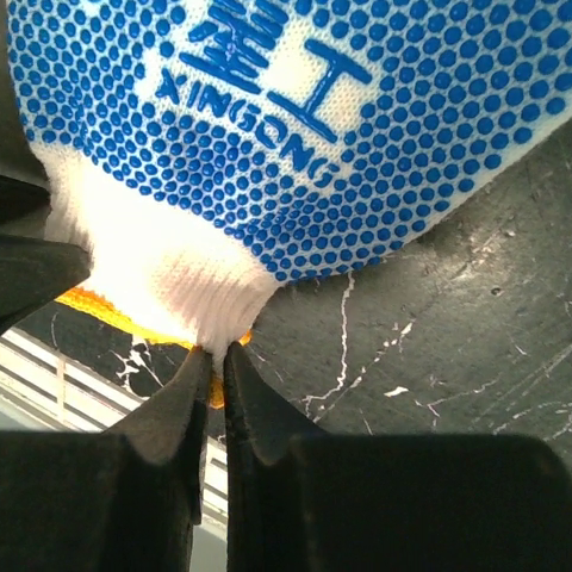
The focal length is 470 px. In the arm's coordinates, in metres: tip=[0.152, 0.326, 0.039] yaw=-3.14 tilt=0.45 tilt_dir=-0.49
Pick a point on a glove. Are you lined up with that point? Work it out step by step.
Glove: pixel (236, 149)
Where the gripper would land: (220, 352)
Offset right in the image ≈ 0.002 m
Offset up in the image ≈ 0.065 m
Image right, in the arm's axes = (cos(yaw), sin(yaw)) = (cos(-3.14), sin(-3.14)) = (-1.000, -0.002)
Image up, in the arm's axes = (-sin(yaw), cos(yaw)) = (0.002, -1.000)
Move = offset right × image right + offset up × image up = 0.002 × (-1.000, -0.002) + 0.065 × (0.002, -1.000) = (-0.002, -0.065) m
Goal = tip + move = (0.152, 0.326) + (-0.002, -0.065) = (0.150, 0.261) m
Length of the move = √((-0.002)² + (-0.065)²) = 0.065 m
Lined up (within 0.02 m)? 0.065 ≥ 0.02, so no
